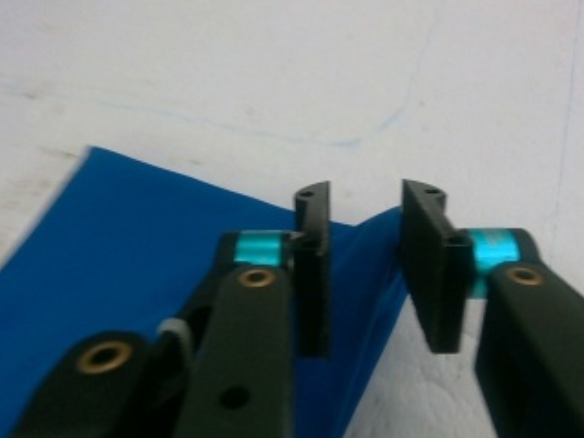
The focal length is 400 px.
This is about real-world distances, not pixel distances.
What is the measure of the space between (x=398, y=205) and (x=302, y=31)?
0.14 m

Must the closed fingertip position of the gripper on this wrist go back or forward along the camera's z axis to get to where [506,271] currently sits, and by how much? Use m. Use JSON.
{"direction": "back", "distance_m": 0.041}

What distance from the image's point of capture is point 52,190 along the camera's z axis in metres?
0.21

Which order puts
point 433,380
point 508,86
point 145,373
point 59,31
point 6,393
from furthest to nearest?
point 59,31 → point 508,86 → point 6,393 → point 433,380 → point 145,373

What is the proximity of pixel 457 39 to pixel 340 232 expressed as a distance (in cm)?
13.3

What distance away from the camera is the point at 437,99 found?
0.610 ft

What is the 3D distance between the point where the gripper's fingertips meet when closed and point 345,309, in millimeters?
28

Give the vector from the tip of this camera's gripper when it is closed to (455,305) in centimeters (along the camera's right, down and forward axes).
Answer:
(1.6, 1.2, -3.1)

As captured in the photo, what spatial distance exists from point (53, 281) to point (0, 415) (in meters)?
0.05

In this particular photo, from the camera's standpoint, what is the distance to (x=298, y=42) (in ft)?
0.77

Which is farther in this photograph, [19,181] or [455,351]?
[19,181]

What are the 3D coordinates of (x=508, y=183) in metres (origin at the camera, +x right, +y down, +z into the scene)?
(0.088, -0.014, 0.154)

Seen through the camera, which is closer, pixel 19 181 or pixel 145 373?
pixel 145 373

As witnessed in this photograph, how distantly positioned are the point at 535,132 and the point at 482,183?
3.7 centimetres

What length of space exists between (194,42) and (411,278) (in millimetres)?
222

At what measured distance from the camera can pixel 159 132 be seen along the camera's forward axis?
218mm

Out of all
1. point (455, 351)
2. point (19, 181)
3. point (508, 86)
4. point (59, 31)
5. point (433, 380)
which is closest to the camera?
point (455, 351)

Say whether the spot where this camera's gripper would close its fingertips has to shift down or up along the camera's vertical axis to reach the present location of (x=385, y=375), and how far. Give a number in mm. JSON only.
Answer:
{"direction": "down", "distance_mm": 45}

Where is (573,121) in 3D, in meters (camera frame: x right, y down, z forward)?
(0.123, -0.043, 0.162)

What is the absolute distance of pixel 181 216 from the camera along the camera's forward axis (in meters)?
0.18

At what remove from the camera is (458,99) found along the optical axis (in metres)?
0.18

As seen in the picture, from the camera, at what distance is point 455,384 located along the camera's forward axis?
4.78 inches

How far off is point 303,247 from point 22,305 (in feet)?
0.49

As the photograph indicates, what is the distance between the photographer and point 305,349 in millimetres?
88

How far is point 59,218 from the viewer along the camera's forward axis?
19.3 centimetres

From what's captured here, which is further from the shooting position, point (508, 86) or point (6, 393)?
point (508, 86)

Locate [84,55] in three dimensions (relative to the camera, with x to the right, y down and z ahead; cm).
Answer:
(-13.8, -11.0, 27.8)
